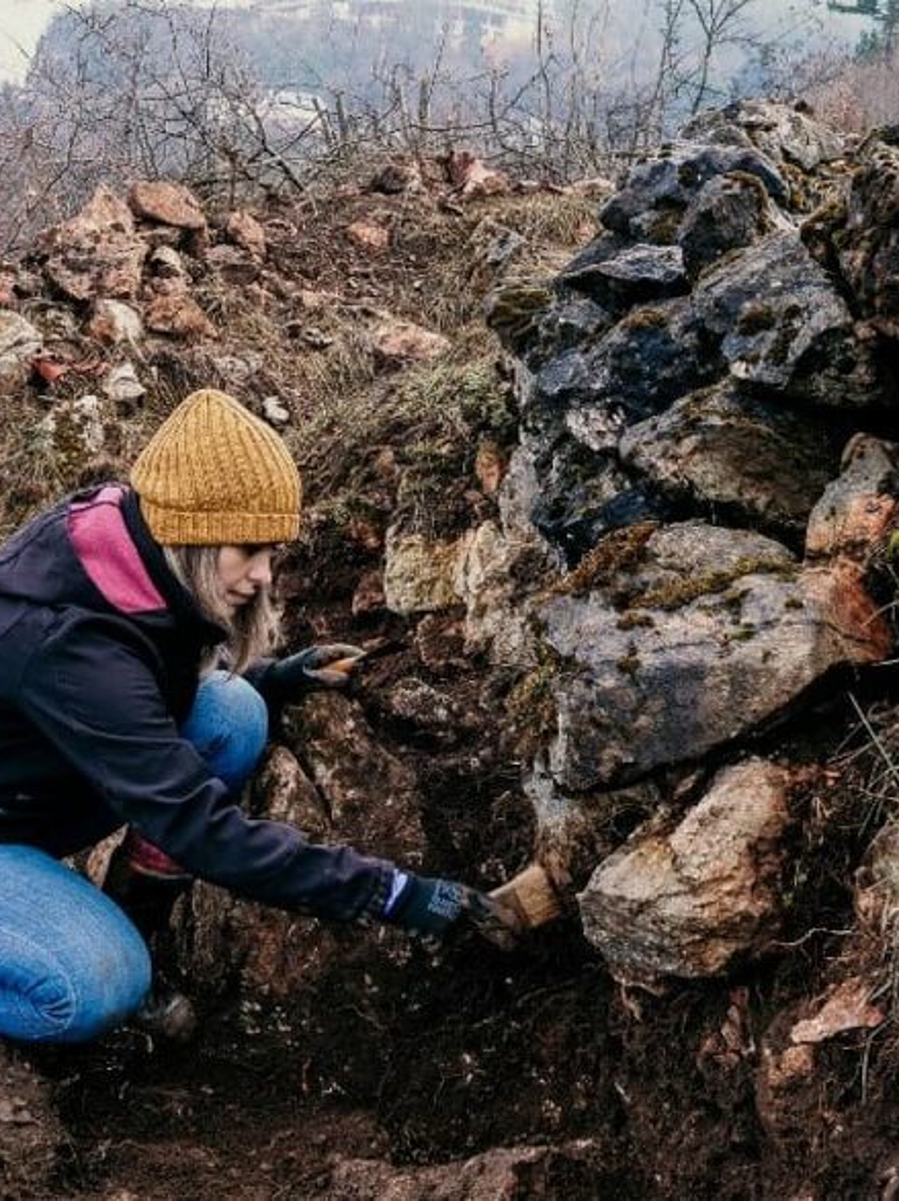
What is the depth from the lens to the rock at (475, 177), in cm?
689.5
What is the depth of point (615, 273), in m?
3.391
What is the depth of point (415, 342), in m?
5.133
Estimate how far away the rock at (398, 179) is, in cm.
693.0
